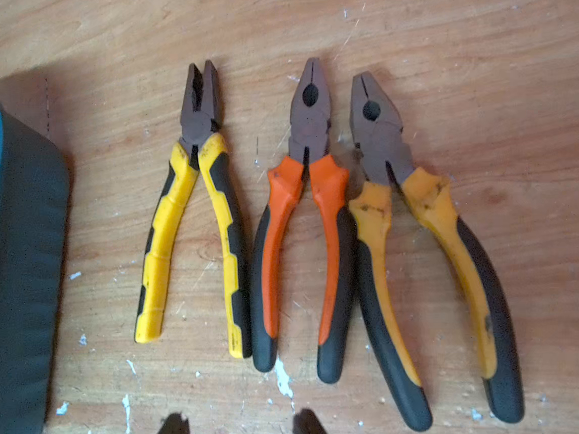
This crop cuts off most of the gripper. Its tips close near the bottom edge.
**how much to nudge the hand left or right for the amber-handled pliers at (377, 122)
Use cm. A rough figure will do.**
Roughly 7 cm to the right for the amber-handled pliers at (377, 122).

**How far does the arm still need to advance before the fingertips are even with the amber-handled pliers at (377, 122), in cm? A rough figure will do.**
12 cm or so.

